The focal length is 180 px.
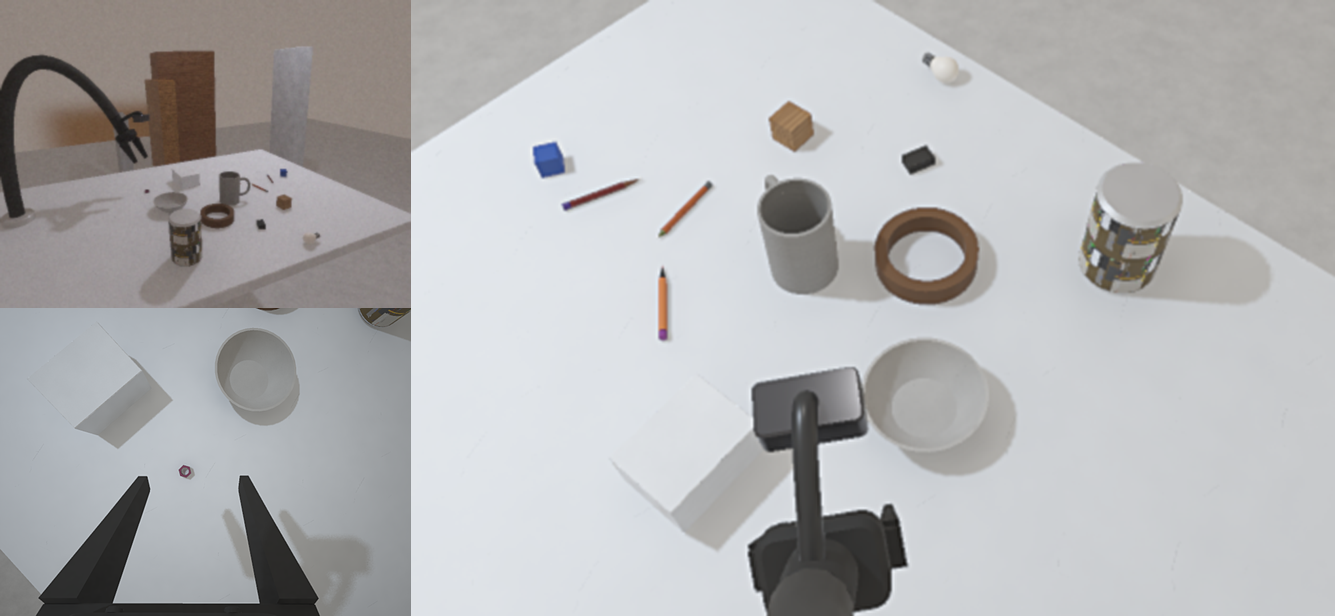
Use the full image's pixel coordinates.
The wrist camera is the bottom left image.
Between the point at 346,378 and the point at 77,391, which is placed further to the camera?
the point at 346,378

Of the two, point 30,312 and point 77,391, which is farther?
point 30,312

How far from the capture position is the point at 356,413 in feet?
0.918

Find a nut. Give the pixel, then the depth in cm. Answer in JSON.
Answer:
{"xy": [184, 475], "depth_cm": 24.9}

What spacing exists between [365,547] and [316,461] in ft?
0.515

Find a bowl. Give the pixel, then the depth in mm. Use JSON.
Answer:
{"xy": [255, 369], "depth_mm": 263}

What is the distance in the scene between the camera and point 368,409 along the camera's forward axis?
0.923 feet

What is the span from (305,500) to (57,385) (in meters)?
0.356

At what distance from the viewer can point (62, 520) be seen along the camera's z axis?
244mm

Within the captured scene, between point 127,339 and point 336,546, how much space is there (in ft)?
1.438

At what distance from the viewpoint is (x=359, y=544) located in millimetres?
279

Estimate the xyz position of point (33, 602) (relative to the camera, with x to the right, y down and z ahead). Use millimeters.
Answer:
(-960, 779, 991)

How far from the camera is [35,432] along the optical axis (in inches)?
9.54

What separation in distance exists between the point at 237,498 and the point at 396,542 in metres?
0.268

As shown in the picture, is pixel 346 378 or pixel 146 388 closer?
pixel 146 388

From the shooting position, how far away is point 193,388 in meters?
0.260

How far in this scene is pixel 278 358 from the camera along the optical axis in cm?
25.0

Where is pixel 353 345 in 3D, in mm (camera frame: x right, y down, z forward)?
(233, -182, 280)

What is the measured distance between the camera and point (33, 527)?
241 mm
